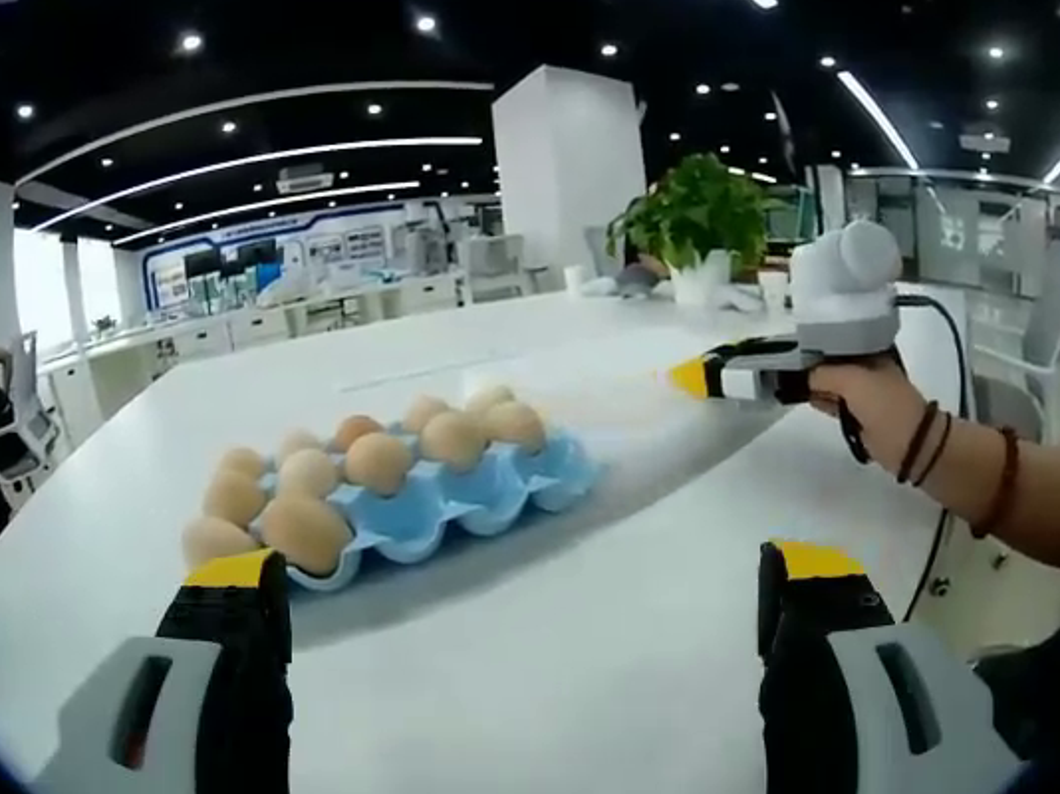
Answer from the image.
Q1. Moving the potted plant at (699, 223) horizontally to reach the blue egg tray at (407, 529): right or left?
a) right
b) left
A1. b

Q2. Given the potted plant, is the tan egg at (376, 465) down or up from it in the picture?
a) up
b) down
A2. b

Q3. If the tan egg at (376, 465) stays put, which way does the potted plant go to reach it, right or left?
a) left
b) right
A3. a

Q4. Which 3D move takes the brown egg at (451, 439) to the blue egg tray at (407, 529), stated as camera left/right, up/down and forward/back distances?
a) left 2 centimetres, up 4 centimetres, back 4 centimetres
b) left 2 centimetres, down 4 centimetres, back 4 centimetres
A4. b

